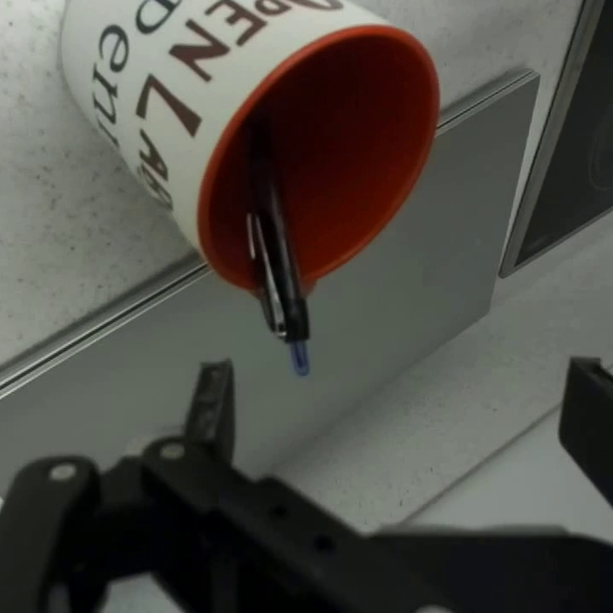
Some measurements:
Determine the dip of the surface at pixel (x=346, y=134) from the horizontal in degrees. 81 deg
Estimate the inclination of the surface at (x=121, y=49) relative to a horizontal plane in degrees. 90 deg
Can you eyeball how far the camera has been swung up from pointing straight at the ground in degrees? 58 deg
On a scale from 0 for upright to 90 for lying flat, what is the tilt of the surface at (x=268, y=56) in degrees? 4 deg
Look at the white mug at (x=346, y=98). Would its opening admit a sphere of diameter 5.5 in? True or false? false
